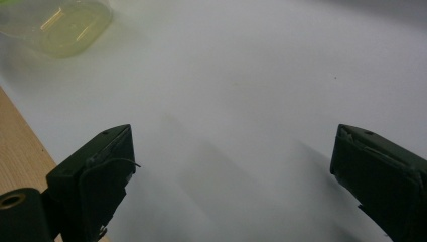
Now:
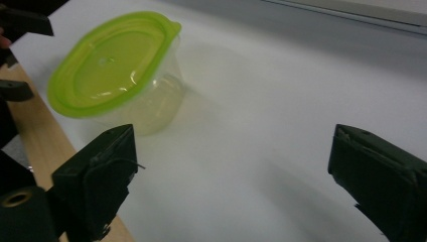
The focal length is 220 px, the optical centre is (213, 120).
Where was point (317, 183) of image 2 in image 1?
[279, 117]
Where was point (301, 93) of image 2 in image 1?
[269, 30]
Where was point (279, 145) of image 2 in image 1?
[241, 81]
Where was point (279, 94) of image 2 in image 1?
[245, 31]
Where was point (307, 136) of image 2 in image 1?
[272, 72]
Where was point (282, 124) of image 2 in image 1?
[246, 60]
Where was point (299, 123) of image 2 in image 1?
[264, 59]
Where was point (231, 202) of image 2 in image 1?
[184, 138]
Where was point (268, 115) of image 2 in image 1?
[232, 51]
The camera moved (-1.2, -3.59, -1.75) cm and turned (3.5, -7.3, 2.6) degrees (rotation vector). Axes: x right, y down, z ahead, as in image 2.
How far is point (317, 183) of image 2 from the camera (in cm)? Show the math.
Match in image 1: (279, 117)
Lens distortion: small
Corrected for the turn = (279, 117) rotated by (-3.5, 7.3, -2.6) degrees = (311, 127)
Shift in y = 127 - 183 = -56 px
Pixels from centre = 127 - 120 = 7 px
Depth = (focal length * move down - pixels from centre * move ahead) / shift = (220 * (-3.59) - 7 * (-1.75)) / (-56) = (-789.8 - (-12.25)) / (-56) = -777.55 / (-56) = 13.9 cm
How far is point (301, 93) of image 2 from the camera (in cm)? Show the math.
Match in image 1: (269, 30)
Lens distortion: small
Corrected for the turn = (269, 30) rotated by (-3.5, 7.3, -2.6) degrees = (294, 39)
Shift in y = 39 - 93 = -54 px
Pixels from centre = 39 - 120 = -81 px
Depth = (focal length * move down - pixels from centre * move ahead) / shift = (220 * (-3.59) - (-81) * (-1.75)) / (-54) = (-789.8 - 141.75) / (-54) = -931.55 / (-54) = 17.3 cm
